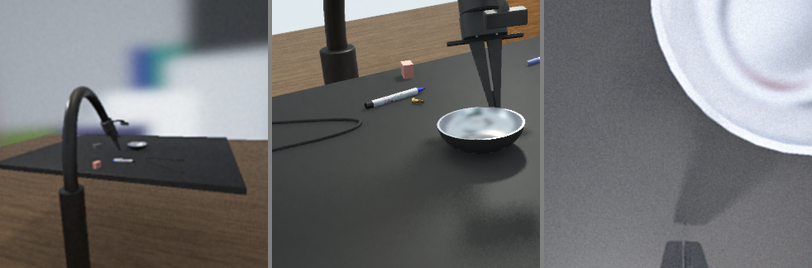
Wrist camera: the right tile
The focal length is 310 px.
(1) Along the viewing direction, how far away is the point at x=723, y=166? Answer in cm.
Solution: 16.2 centimetres
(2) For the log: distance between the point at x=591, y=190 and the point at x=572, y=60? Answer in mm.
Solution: 67 millimetres
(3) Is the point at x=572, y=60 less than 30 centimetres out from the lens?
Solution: Yes
